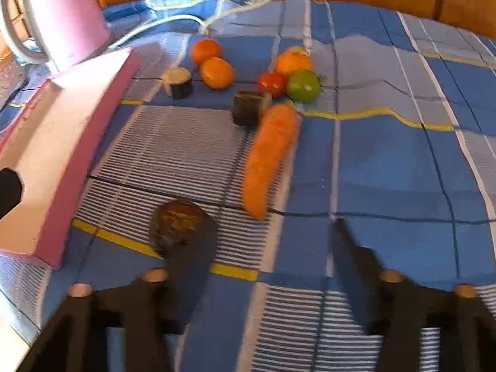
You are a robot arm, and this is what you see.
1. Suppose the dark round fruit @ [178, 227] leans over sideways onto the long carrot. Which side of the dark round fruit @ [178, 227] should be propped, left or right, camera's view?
Right
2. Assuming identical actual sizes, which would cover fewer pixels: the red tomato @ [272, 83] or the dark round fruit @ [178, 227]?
The red tomato
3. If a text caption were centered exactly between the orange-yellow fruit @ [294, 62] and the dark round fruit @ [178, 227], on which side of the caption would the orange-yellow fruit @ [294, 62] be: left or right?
Right
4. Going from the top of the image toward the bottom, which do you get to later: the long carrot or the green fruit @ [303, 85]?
The long carrot
